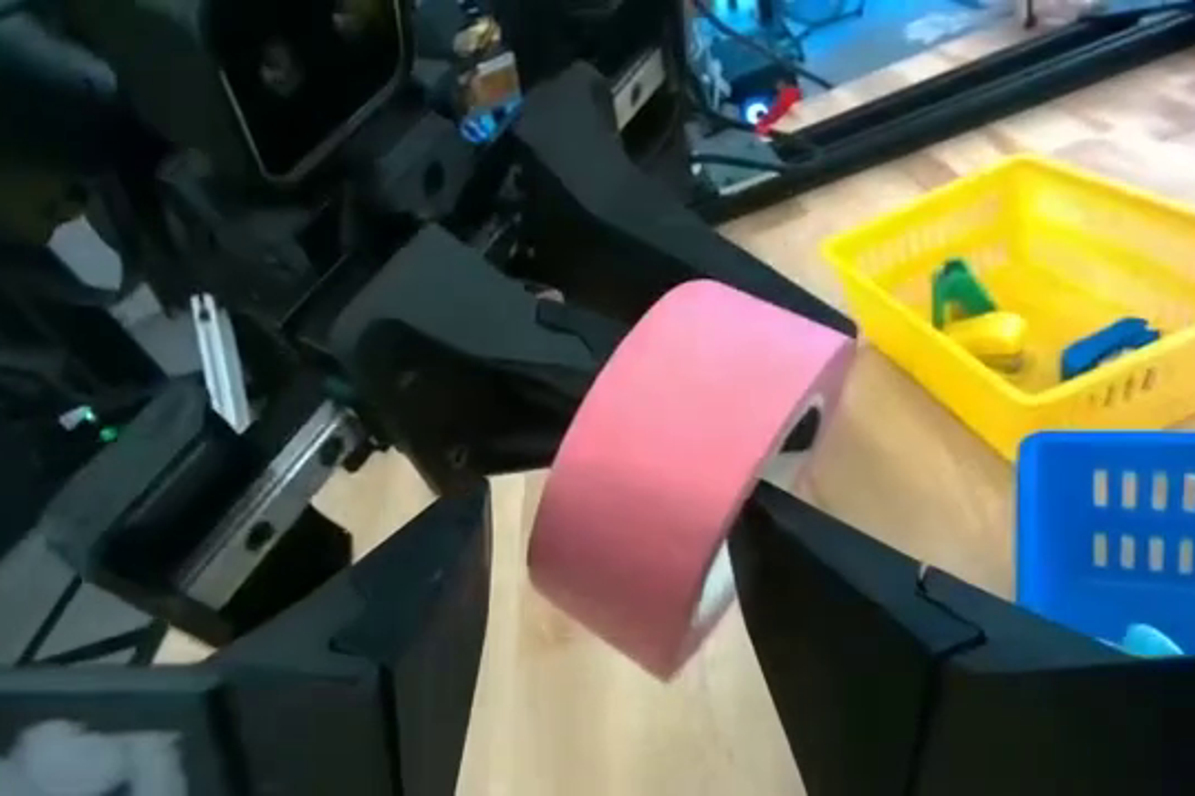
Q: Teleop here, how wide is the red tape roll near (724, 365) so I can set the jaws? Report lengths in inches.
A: 1.0 inches wide.
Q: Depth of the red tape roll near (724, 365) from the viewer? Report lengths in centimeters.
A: About 9.9 centimeters from the camera.
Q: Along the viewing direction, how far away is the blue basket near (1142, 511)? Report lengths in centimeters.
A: Maybe 21.9 centimeters.
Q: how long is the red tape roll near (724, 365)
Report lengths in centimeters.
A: I'd guess 5.5 centimeters.
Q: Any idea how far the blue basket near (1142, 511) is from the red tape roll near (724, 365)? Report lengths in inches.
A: My estimate is 7.9 inches.
